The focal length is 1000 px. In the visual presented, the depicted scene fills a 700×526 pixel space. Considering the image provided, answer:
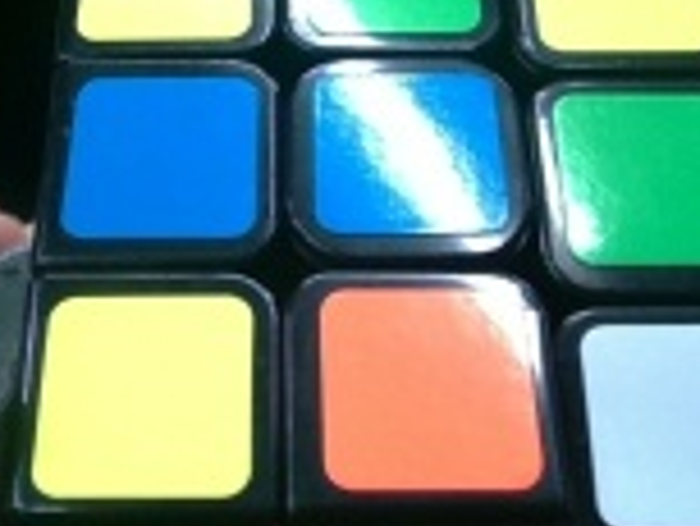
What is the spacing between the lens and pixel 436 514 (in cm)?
7.3

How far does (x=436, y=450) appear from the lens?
74mm

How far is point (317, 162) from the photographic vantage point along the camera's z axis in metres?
0.083

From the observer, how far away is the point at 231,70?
87 millimetres

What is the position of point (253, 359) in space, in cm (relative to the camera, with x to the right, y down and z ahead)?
(-0.8, 0.7, 7.7)

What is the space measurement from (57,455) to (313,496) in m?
0.020

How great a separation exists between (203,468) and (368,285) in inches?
0.75

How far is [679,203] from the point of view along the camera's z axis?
0.276ft

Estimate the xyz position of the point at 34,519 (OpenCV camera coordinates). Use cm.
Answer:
(-2.3, 1.9, 7.2)

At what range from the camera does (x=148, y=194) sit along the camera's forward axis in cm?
8.3

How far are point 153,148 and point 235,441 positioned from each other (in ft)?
0.086

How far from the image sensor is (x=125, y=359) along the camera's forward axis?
0.254 feet

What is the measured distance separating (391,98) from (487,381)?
2.6 centimetres

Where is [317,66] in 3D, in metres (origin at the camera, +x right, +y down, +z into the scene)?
(-0.003, -0.017, 0.087)

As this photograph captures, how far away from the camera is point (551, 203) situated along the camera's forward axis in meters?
0.083

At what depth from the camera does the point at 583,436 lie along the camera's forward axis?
77mm

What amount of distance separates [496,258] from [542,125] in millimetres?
13

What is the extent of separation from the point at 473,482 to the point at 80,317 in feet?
0.109
